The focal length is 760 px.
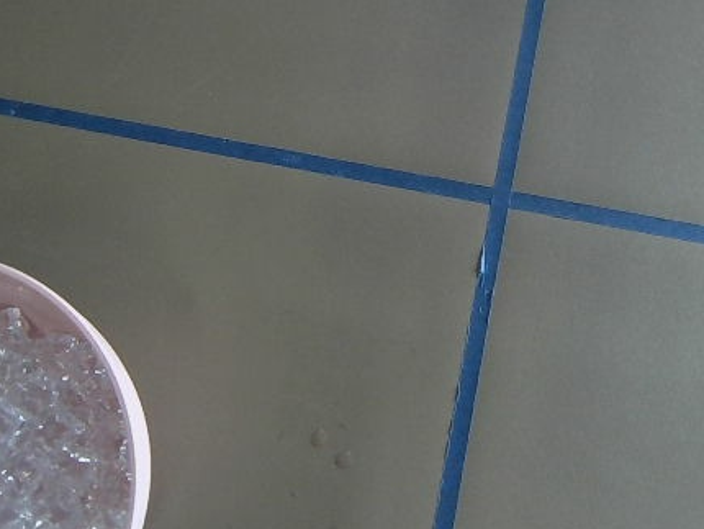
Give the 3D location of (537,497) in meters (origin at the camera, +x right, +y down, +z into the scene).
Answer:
(0.097, 0.121, 0.399)

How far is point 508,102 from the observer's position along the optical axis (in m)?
0.431

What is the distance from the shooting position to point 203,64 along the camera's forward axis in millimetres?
448

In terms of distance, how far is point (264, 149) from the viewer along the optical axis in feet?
1.435

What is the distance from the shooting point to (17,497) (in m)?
0.370

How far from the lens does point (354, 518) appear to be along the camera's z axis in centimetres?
40.4

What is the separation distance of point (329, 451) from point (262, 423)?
39 mm

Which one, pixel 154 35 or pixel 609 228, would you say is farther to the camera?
pixel 154 35

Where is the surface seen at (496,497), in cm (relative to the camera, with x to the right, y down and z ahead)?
(7.6, 12.1, 40.0)

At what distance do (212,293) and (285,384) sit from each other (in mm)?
65

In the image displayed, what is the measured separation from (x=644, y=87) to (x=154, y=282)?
301 mm

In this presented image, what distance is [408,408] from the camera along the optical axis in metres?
0.410

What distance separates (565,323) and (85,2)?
341 millimetres

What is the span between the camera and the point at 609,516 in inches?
15.54

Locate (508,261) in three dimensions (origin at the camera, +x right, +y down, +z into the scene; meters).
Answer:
(0.087, -0.002, 0.418)

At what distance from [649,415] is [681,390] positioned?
2.2cm

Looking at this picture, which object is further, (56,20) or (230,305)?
(56,20)

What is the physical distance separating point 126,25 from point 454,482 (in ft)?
1.063

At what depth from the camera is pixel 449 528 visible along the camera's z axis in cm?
40.0

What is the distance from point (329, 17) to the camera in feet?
1.466

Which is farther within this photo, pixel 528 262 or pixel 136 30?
pixel 136 30
